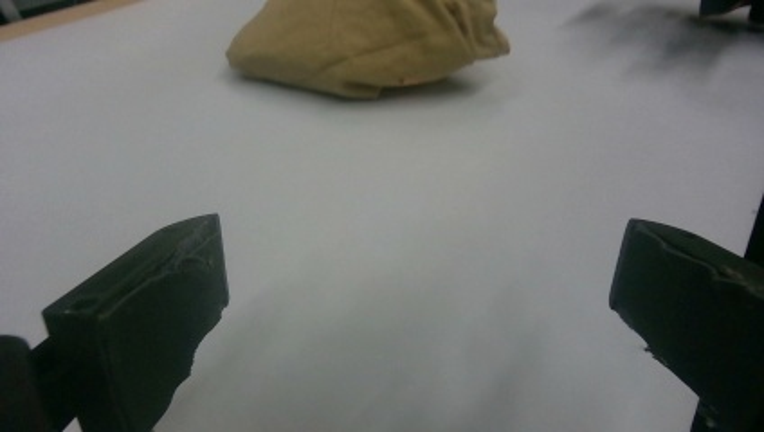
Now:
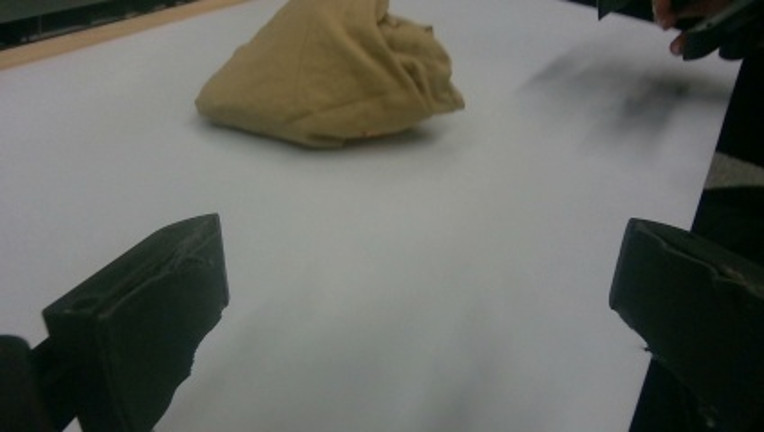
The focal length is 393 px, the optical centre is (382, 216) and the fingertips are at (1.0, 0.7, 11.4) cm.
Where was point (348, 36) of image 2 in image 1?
out of view
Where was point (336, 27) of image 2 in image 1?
out of view
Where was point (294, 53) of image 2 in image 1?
out of view
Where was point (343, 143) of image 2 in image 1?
[379, 92]
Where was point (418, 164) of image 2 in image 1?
[458, 116]
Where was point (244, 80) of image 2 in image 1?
[276, 26]
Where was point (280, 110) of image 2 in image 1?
[313, 57]
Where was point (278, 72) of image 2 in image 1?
[312, 17]
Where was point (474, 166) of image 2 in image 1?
[519, 114]
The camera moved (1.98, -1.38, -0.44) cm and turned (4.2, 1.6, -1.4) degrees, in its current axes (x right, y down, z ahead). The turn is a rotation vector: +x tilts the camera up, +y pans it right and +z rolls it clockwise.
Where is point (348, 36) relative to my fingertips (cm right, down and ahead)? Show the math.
In image 1: out of view, so can't triangulate
Estimated depth ≈ 25.3 cm
Right of the camera = (x − centre x) × depth / focal length = (348 − 382) × 25.3 / 393 = -2.2 cm
Down from the camera = (y − centre y) × depth / focal length = (36 − 216) × 25.3 / 393 = -11.6 cm
Offset = (right, down, depth) − fingertips = (-2.2, -11.6, 25.3) − (1.0, 0.7, 11.4) = (-3.2, -12.3, 13.9) cm
Between the fingers? no
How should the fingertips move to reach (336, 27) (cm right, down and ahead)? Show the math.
In image 1: out of view, so can't triangulate
Estimated depth ≈ 25.5 cm
Right of the camera = (x − centre x) × depth / focal length = (336 − 382) × 25.5 / 393 = -3.0 cm
Down from the camera = (y − centre y) × depth / focal length = (27 − 216) × 25.5 / 393 = -12.3 cm
Offset = (right, down, depth) − fingertips = (-3.0, -12.3, 25.5) − (1.0, 0.7, 11.4) = (-4.0, -13.0, 14.1) cm
Between the fingers? no
